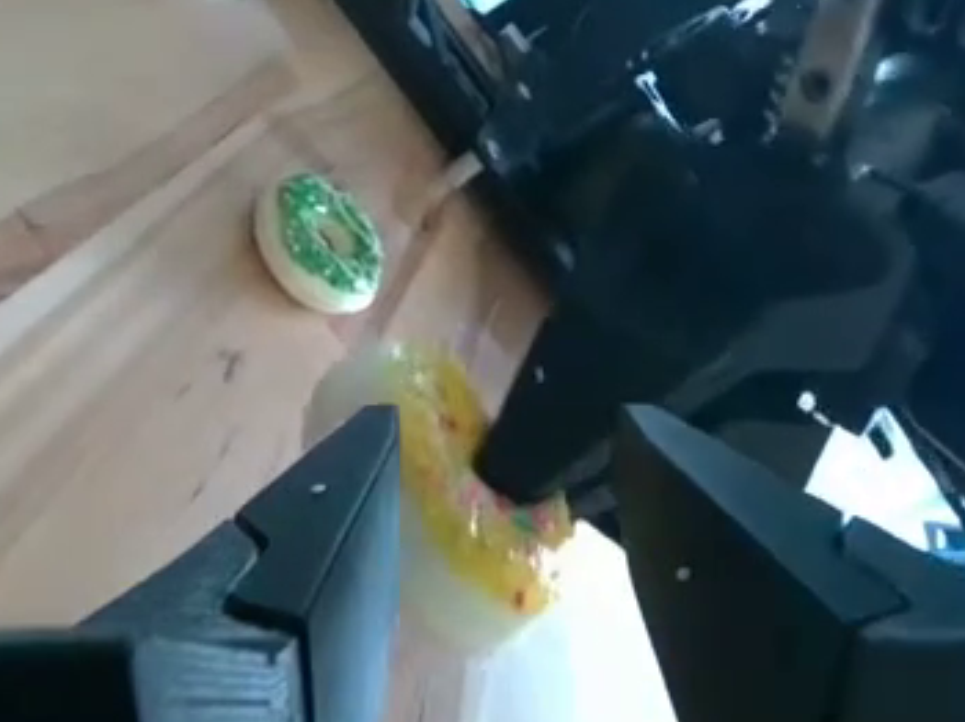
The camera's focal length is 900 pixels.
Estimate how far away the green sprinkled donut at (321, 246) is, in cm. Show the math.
Real size ≈ 4.9 cm
Edge pixels: (278, 182), (362, 308)
Size in pixels = √((362 − 278)² + (308 − 182)²) = 151 px
Distance = focal length × real size ÷ size in pixels = 900 × 4.9 ÷ 151 = 29.2 cm
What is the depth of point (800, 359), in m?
0.162
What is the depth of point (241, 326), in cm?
26.3
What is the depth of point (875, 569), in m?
0.065
